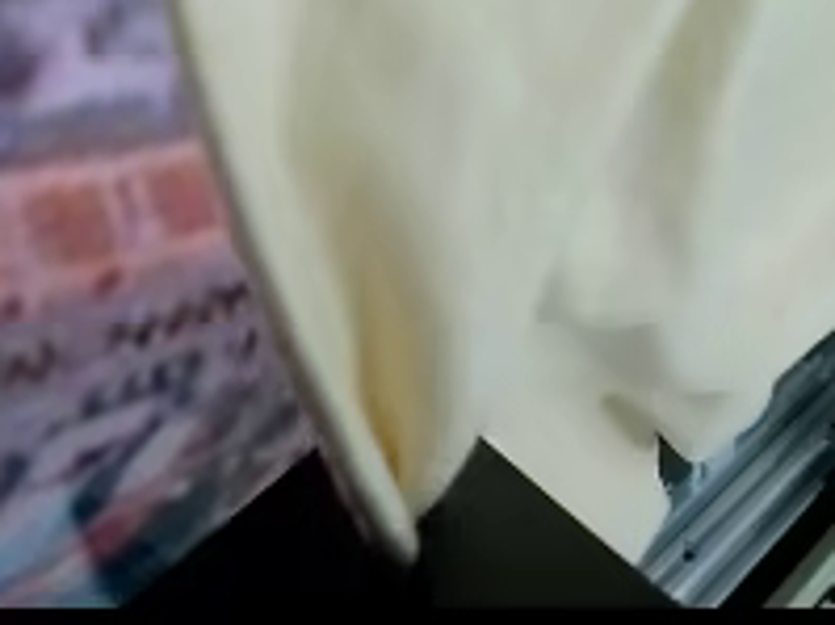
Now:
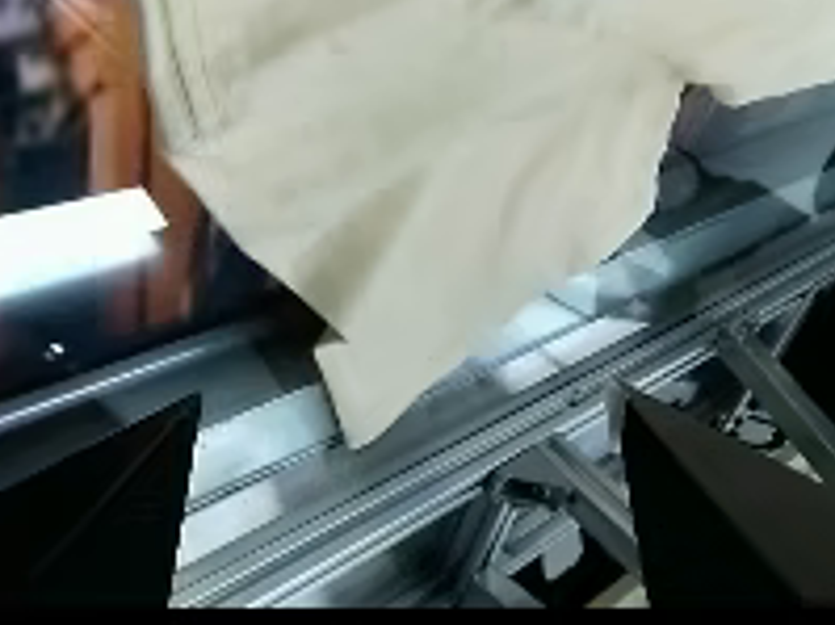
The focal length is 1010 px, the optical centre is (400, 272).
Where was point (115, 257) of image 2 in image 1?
out of view
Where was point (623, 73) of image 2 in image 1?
[684, 395]
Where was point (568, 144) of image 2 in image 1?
[640, 463]
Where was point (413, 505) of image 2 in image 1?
out of view
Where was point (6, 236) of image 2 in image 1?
out of view
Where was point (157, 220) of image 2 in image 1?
out of view
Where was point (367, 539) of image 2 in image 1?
out of view
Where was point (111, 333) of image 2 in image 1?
out of view
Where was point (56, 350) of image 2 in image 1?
out of view
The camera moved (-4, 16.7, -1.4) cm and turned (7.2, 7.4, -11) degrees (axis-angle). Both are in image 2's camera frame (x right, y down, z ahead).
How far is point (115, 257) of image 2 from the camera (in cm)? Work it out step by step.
In image 1: out of view, so can't triangulate
Depth ≈ 26.5 cm
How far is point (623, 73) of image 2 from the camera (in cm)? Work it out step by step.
In image 1: (684, 395)
Lens distortion: small
Corrected for the turn = (684, 395) rotated by (-7.2, -7.4, 11) degrees = (513, 561)
Shift in y = 561 - 73 = 488 px
Pixels from centre = 561 - 272 = 289 px
Depth = (focal length · move down - pixels from centre · move ahead) / shift = (1010 · 16.7 - 289 · (-1.4)) / 488 = (16867 - (-404.6)) / 488 = 17271.6 / 488 = 35.4 cm
